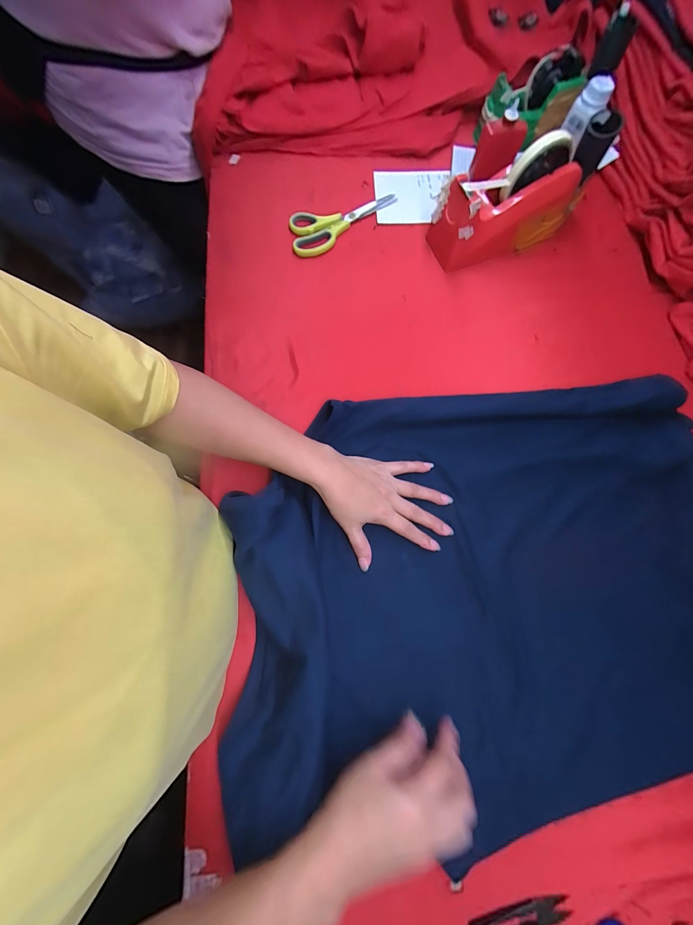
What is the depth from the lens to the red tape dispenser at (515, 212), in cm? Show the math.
Edges: (552, 131), (464, 268)
Physical size parallel to the image plane ≈ 22.5 cm
Size in the image = √((552 - 464)² + (268 - 131)²) = 163 px
Focal length ≈ 310 px
Distance = focal length · physical size / size in the image = 310 · 22.5 / 163 = 42.8 cm
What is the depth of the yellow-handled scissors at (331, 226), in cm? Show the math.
Edges: (288, 222), (397, 200)
Physical size parallel to the image plane ≈ 17.2 cm
Size in the image = √((397 - 288)² + (222 - 200)²) = 111 px
Distance = focal length · physical size / size in the image = 310 · 17.2 / 111 = 48.0 cm
